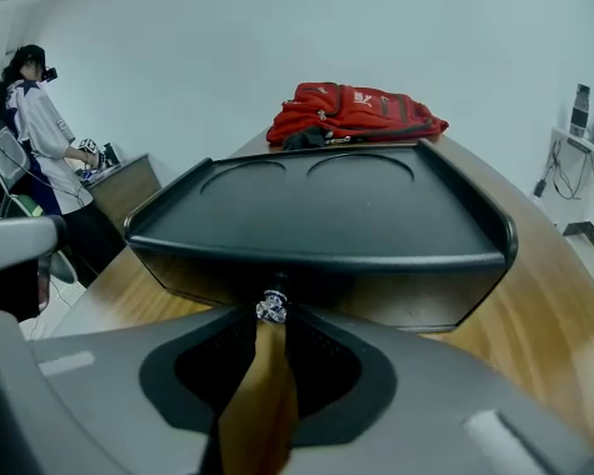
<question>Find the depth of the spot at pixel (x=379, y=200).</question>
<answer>about 11.3 cm</answer>
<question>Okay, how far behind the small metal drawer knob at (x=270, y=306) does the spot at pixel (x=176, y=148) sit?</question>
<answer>about 80.4 cm</answer>
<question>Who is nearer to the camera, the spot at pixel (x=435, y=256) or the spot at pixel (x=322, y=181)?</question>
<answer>the spot at pixel (x=435, y=256)</answer>
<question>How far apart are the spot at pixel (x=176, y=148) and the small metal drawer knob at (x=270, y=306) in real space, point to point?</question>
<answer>about 120.2 cm</answer>
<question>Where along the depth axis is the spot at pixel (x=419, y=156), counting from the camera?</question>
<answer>about 14.8 cm</answer>
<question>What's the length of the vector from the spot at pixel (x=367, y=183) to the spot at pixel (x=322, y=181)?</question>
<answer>about 3.4 cm</answer>
